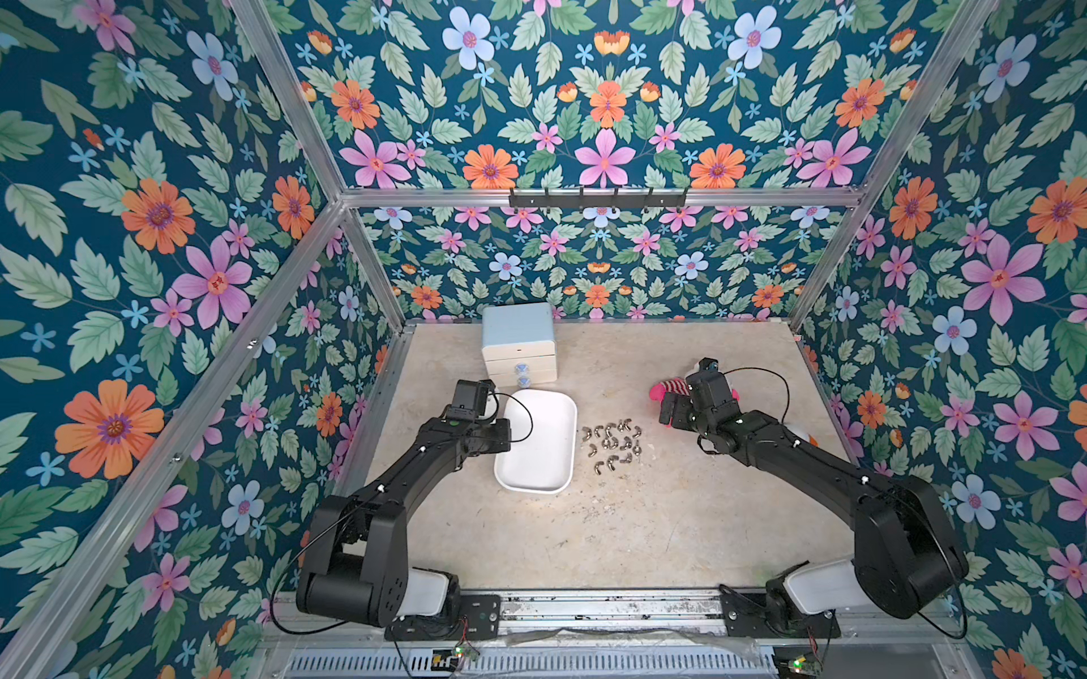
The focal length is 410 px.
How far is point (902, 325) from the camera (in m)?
0.870
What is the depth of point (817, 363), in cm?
117.1
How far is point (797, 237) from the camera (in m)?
1.051
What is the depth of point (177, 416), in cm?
57.3
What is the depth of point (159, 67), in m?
0.563
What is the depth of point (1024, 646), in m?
0.640
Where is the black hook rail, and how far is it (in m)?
(547, 200), 0.939 m
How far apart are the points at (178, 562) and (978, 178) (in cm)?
138.9
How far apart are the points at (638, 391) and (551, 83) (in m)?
0.700
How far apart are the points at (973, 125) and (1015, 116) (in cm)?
7.4
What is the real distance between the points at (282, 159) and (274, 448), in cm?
55.2
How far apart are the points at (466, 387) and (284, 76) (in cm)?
66.5
